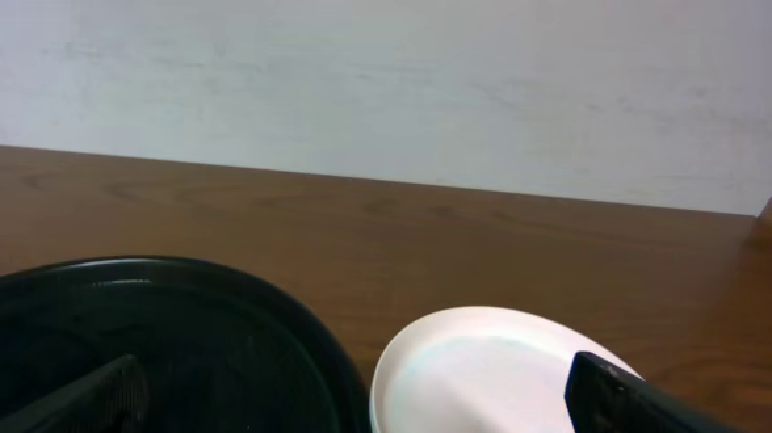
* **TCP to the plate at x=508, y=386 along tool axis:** 0.160 meters
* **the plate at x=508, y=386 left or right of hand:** right
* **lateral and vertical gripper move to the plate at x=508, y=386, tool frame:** right: 0.114 meters / down: 0.154 meters
